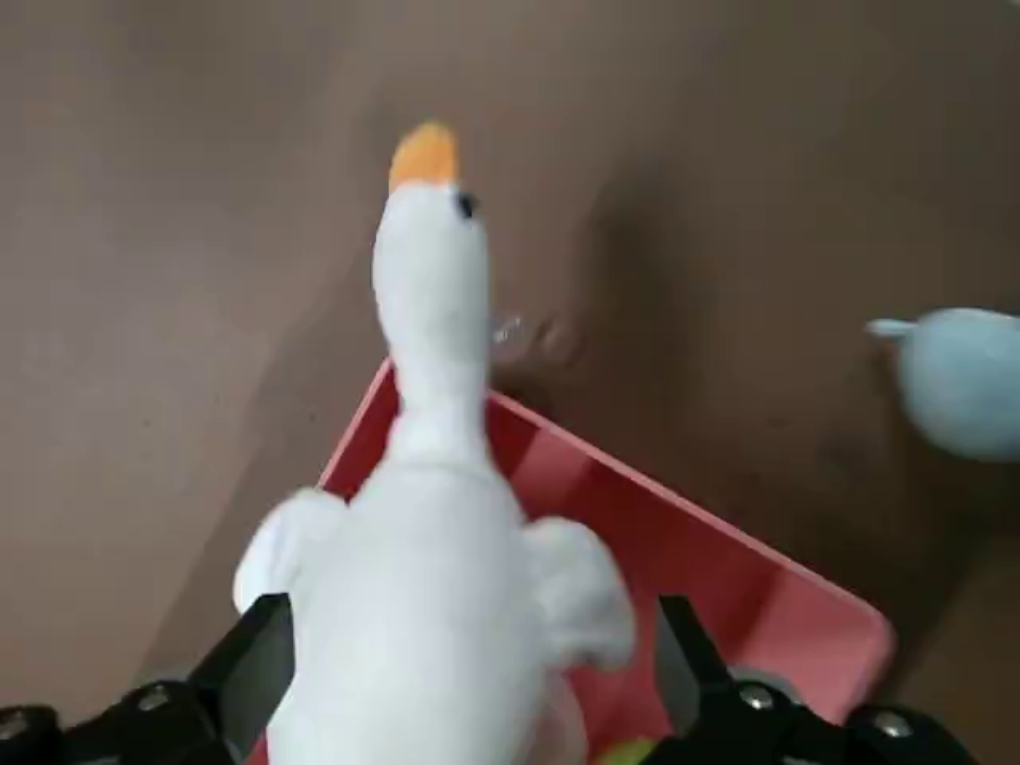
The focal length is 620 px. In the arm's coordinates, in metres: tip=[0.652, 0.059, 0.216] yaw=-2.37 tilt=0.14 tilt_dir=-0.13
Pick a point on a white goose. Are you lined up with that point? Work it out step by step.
White goose: pixel (423, 558)
Where the gripper would land: (500, 547)
Gap right in the picture ≈ -0.023 m
Gap up in the picture ≈ -0.001 m
Picture right, in the arm's axes = (cos(yaw), sin(yaw)) = (cos(-2.37), sin(-2.37)) = (-0.717, -0.697)
Picture up, in the arm's axes = (-sin(yaw), cos(yaw)) = (0.697, -0.717)
Move = gap right × picture right + gap up × picture up = -0.023 × (-0.717, -0.697) + (-0.001) × (0.697, -0.717) = (0.016, 0.017) m
New position = tip + move = (0.652, 0.059) + (0.016, 0.017) = (0.668, 0.076) m
Length of the move = √(0.016² + 0.017²) = 0.023 m
Lined up (within 0.02 m)? 0.023 ≥ 0.02, so no
